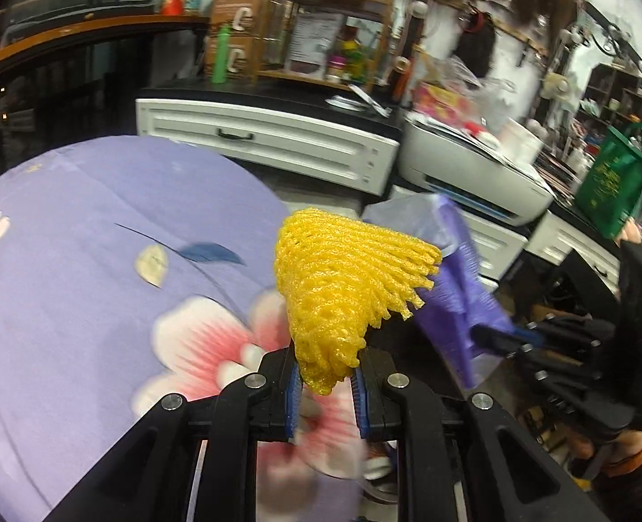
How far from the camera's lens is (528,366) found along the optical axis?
5.23 inches

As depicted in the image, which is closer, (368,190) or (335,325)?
(335,325)

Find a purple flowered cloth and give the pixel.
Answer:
(80,249)

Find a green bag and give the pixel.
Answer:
(614, 182)

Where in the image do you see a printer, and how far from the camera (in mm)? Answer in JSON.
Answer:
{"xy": [471, 168], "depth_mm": 522}

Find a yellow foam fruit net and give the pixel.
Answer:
(349,290)

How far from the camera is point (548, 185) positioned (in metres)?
0.59

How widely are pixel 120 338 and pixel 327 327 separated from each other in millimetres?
160

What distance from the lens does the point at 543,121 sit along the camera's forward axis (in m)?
0.66

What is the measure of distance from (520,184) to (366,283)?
623 millimetres

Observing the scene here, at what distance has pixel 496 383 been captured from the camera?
913 millimetres

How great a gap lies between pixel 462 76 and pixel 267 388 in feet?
2.22

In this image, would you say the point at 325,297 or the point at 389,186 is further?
the point at 389,186

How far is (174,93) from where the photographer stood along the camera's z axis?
599mm

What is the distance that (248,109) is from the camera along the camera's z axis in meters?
0.59

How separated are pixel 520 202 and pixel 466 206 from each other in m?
0.15

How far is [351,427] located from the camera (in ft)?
0.48

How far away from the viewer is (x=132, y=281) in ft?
0.61

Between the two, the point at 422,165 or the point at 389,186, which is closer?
the point at 422,165

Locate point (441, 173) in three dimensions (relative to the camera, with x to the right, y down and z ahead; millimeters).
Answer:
(273, -199, 563)

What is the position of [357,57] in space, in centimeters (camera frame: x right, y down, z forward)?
(11.1, -63.5, 68.3)
